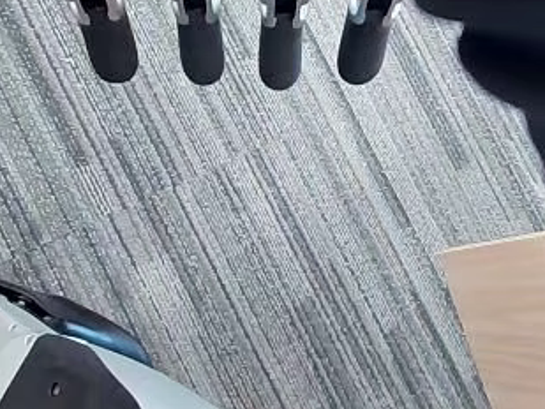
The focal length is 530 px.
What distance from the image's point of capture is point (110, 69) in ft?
0.520

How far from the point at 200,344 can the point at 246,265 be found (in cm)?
8.2

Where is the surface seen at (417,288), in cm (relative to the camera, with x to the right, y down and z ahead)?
(15.6, 8.9, 58.5)

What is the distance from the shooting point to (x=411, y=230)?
23.58 inches

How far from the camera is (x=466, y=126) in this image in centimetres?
67.0

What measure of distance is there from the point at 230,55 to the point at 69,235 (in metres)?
0.242

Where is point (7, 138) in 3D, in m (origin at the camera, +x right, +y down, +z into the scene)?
(-0.219, -0.056, 0.439)

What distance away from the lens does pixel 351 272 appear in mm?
554

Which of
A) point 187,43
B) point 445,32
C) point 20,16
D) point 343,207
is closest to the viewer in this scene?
point 187,43

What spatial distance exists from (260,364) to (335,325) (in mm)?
88

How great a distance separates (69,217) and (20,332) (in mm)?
168

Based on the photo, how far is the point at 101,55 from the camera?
0.153 meters

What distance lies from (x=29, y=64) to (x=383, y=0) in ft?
1.340

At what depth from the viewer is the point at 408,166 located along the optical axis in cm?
61.7

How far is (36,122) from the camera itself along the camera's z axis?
45.1 cm

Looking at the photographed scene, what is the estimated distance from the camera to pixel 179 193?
493 mm

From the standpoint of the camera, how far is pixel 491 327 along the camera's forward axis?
1.651 ft

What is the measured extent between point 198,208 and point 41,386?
0.273 m

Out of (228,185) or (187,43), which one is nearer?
(187,43)

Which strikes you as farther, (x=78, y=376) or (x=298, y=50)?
(x=78, y=376)

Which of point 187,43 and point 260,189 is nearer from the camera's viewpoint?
point 187,43

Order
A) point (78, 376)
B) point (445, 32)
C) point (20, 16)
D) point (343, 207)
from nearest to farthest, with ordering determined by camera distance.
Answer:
point (78, 376)
point (20, 16)
point (343, 207)
point (445, 32)

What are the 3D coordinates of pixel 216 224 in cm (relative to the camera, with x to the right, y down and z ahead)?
(-5.3, 1.8, 50.2)
